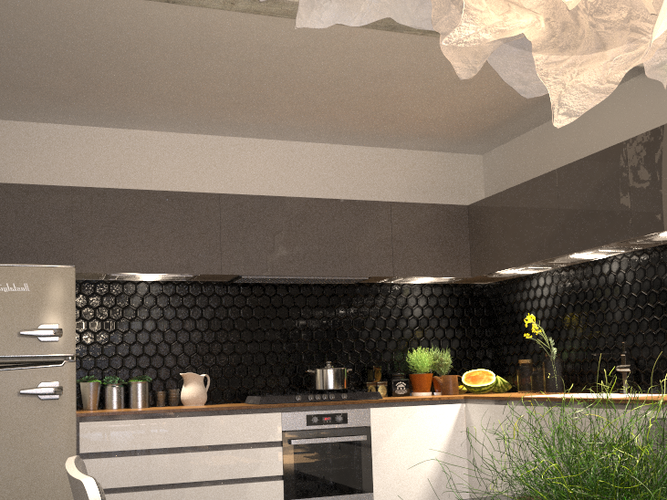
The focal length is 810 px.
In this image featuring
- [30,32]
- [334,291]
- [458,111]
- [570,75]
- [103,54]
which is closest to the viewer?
[570,75]

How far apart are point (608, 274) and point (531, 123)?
127 centimetres

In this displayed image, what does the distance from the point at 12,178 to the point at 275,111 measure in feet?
5.60

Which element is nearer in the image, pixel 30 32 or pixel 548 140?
pixel 30 32

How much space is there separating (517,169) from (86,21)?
3282mm

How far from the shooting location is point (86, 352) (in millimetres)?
5075

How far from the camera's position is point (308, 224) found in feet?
17.7

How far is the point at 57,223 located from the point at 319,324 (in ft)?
6.22

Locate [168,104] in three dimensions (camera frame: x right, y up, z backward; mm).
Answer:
(-1005, 882, -4971)

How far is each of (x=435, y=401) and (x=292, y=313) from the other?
45.5 inches

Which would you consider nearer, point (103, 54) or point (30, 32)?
point (30, 32)

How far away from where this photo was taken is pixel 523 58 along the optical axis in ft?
5.65

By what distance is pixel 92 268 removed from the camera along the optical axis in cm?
484

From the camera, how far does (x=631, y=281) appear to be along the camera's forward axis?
474 centimetres

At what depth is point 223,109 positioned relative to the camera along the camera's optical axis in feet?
16.7

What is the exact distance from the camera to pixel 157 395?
16.8 ft

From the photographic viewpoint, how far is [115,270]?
489cm

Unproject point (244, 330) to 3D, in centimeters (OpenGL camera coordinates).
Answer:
(-61, -55, -546)

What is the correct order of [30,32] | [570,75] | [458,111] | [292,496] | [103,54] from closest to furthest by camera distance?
[570,75]
[30,32]
[103,54]
[292,496]
[458,111]

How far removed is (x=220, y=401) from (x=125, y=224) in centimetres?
132

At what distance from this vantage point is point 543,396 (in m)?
4.86

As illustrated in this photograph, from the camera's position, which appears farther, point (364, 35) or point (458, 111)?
point (458, 111)

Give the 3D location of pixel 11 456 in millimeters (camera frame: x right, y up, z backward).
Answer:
(-1702, -1091, -4185)
